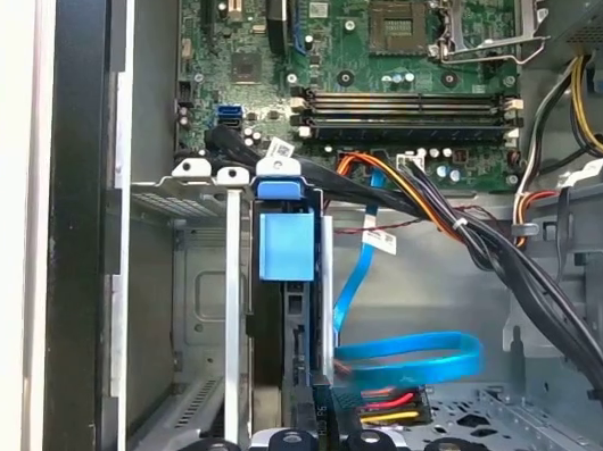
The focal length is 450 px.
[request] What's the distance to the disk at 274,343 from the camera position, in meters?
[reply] 0.179m
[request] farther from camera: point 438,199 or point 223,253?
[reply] Point 223,253
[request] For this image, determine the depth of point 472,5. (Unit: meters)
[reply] 0.331m
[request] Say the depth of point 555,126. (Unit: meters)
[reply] 0.333m
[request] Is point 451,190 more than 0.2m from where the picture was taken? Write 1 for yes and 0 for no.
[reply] 1
